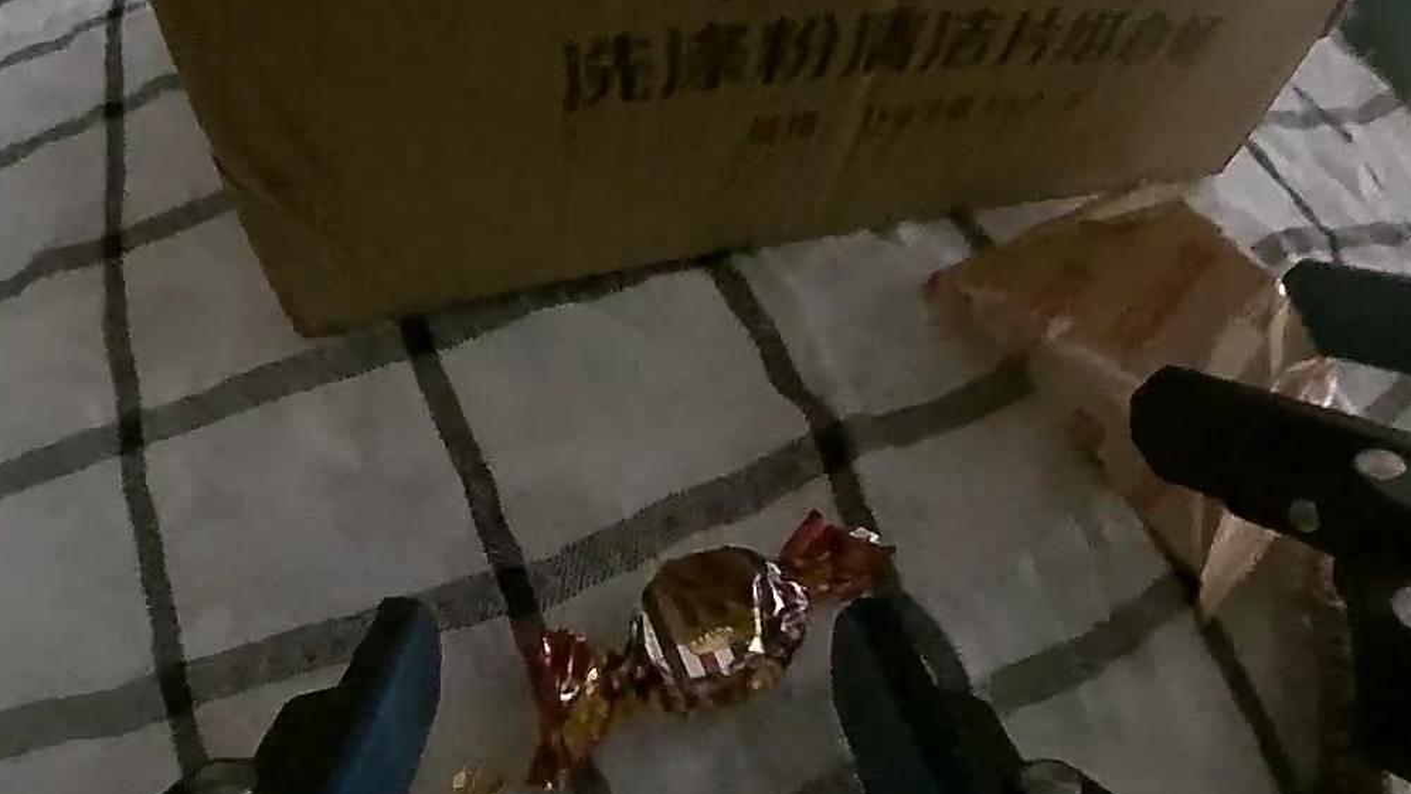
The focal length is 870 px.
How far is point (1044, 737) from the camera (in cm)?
12.5
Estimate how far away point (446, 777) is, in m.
0.121
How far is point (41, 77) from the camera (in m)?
0.205
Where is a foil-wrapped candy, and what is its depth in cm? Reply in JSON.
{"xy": [718, 623], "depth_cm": 12.0}
